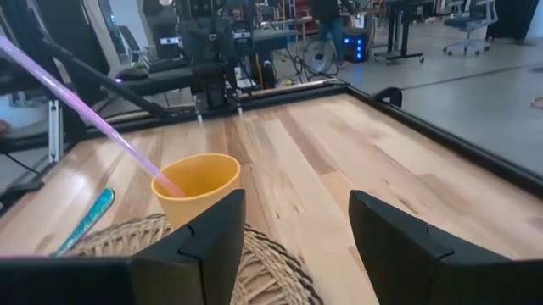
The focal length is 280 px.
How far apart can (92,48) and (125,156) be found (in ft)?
13.384

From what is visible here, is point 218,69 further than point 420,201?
Yes

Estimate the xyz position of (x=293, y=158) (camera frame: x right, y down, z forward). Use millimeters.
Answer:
(37, 5, 494)

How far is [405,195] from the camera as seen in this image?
36.8 centimetres

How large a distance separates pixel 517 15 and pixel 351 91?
605.1cm

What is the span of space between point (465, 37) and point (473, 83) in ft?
9.095

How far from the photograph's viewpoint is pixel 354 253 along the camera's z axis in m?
0.293

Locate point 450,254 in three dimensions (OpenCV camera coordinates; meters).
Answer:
(0.038, 0.021, 0.059)

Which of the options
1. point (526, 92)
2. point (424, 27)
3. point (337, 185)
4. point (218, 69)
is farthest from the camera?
point (424, 27)

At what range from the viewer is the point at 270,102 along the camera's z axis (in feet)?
2.523

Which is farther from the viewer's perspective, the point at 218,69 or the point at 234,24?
the point at 218,69

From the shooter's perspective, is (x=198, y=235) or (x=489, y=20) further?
(x=489, y=20)

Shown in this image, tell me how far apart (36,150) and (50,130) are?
112 mm

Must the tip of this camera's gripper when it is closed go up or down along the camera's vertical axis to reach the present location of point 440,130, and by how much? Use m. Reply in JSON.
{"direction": "up", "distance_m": 0.063}

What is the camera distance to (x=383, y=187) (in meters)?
0.389

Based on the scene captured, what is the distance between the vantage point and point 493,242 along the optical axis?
0.283m

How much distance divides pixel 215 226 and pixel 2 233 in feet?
1.641

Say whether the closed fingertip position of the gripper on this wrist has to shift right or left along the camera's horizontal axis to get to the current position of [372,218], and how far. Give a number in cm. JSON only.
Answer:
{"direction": "right", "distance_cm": 2.0}

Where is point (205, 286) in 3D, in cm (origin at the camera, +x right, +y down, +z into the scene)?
(-1.6, 3.0, 6.3)

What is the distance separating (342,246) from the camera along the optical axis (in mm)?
304

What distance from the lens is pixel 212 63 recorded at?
68.3 centimetres

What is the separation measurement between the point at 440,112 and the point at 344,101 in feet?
8.743

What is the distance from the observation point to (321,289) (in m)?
0.260

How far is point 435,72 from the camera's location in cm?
419.0

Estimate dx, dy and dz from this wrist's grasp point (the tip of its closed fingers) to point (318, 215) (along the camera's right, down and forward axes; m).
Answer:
(0.047, 0.059, 0.243)

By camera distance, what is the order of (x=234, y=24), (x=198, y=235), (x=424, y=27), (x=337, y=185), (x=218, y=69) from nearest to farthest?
(x=198, y=235) < (x=337, y=185) < (x=234, y=24) < (x=218, y=69) < (x=424, y=27)

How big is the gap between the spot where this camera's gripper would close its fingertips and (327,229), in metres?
0.237
